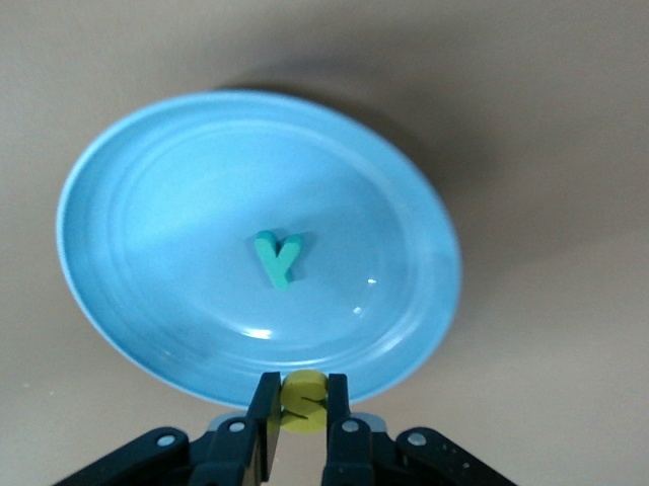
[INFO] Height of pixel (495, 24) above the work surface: 0.0 inches
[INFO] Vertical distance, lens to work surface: 7.1 inches
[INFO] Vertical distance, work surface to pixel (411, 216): 0.6 inches
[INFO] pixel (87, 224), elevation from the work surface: 0.7 inches
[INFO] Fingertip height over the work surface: 3.0 inches
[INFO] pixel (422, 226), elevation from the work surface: 0.7 inches
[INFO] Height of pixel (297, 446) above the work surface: 0.0 inches
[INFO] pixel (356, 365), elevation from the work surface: 0.6 inches
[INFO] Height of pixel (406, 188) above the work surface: 0.8 inches
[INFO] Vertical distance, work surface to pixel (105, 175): 0.7 inches
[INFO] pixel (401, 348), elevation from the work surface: 0.8 inches
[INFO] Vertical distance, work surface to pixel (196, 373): 0.7 inches
